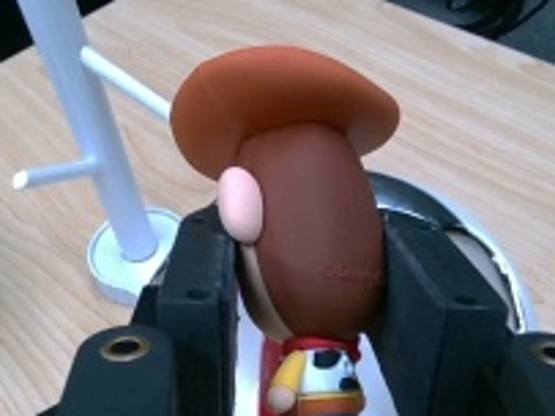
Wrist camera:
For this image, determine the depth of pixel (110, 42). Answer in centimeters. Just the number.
49.4
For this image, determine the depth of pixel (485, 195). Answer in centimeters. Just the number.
34.6
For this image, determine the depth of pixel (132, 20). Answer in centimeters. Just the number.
51.5
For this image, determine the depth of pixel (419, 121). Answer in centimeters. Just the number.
39.3
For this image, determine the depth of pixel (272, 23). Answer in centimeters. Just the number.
49.0
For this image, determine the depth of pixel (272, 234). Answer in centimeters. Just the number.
8.9
